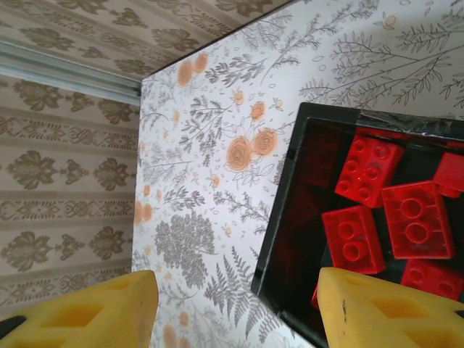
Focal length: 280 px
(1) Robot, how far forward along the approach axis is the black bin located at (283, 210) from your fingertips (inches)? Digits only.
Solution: 3.7
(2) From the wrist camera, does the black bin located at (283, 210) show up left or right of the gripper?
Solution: right
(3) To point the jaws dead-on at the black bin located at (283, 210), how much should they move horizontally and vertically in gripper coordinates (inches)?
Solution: right 1.3, down 1.3
